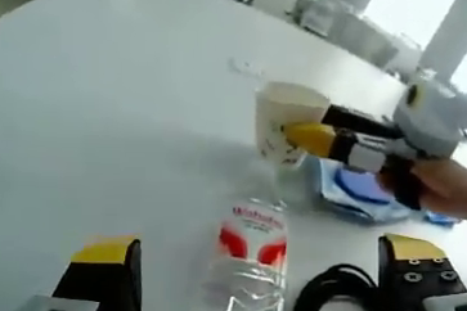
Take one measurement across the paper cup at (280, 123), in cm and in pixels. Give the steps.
Physical size ≈ 8.3 cm
Endpoints: (264, 156), (300, 85)
Apparent size = √((300 - 264)² + (156 - 85)²) = 80 px
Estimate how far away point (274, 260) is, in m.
0.156
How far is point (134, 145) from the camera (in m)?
0.250
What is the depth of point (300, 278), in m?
0.211
